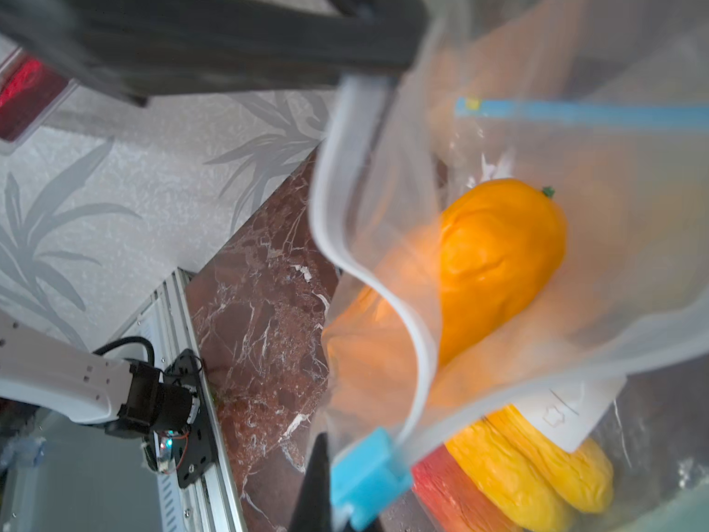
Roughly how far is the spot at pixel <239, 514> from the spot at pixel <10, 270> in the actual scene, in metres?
0.580
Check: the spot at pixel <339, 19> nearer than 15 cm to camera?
yes
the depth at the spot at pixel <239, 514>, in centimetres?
38.3
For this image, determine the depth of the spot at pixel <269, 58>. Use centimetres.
6.2
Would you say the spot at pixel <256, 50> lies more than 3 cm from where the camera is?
yes
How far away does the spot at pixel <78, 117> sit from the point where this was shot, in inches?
18.3
